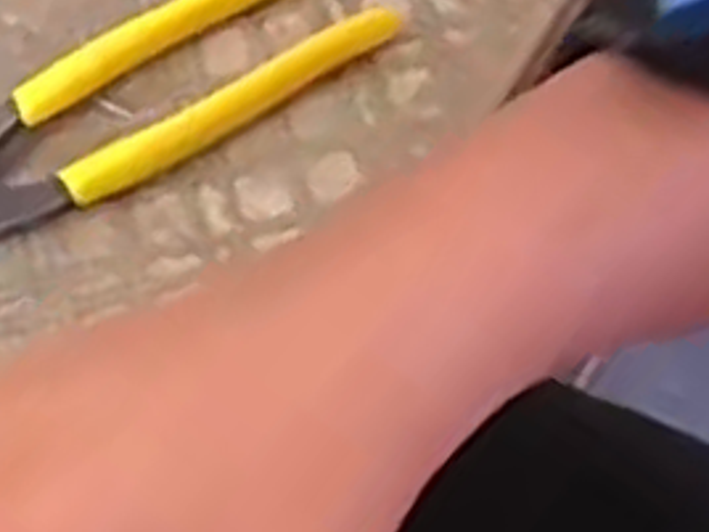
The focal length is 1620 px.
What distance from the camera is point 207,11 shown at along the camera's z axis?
48.0 cm

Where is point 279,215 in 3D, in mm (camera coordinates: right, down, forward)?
(-21, -14, 456)

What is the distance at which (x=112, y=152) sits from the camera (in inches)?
17.99

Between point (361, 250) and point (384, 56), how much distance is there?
0.653 feet

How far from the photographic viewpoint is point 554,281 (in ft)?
0.962

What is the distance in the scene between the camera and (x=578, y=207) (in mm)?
296

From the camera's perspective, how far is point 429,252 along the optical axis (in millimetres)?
289

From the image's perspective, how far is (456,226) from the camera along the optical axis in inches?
11.51

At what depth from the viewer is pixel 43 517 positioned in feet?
0.853

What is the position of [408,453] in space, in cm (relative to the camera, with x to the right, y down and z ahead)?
(0.9, 3.2, 27.7)

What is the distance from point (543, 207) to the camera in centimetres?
29.5

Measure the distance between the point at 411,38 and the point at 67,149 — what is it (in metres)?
0.106

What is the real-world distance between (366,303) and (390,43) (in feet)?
0.688

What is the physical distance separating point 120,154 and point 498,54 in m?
0.115

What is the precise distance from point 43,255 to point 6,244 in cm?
1.2

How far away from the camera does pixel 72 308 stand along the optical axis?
446mm

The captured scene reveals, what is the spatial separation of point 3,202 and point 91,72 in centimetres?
4.6

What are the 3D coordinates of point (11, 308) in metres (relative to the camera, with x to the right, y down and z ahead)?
(-0.095, 0.012, 0.449)
